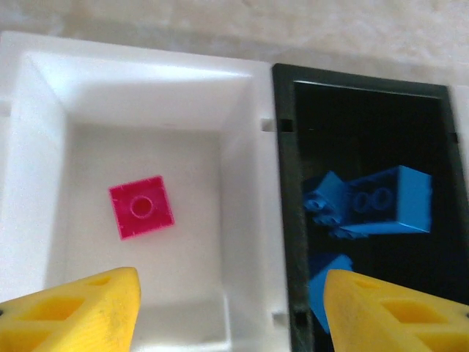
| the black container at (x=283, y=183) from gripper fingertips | 2 inches. |
